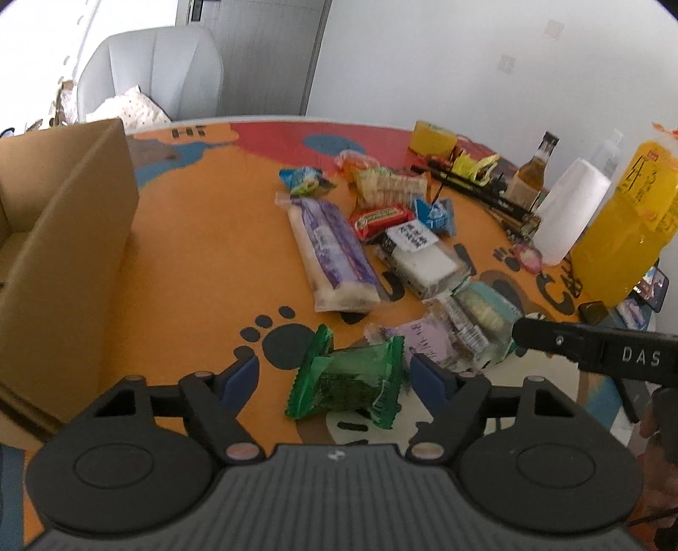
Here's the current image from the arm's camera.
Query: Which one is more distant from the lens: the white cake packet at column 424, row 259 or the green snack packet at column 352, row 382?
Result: the white cake packet
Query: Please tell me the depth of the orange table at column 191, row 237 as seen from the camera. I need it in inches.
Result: 9.7 inches
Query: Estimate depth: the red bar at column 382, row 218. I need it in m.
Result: 0.287 metres
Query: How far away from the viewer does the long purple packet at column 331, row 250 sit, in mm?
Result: 225 millimetres
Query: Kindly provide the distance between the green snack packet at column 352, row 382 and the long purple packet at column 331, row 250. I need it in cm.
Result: 10.1 centimetres
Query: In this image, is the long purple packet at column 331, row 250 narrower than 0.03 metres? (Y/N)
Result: N
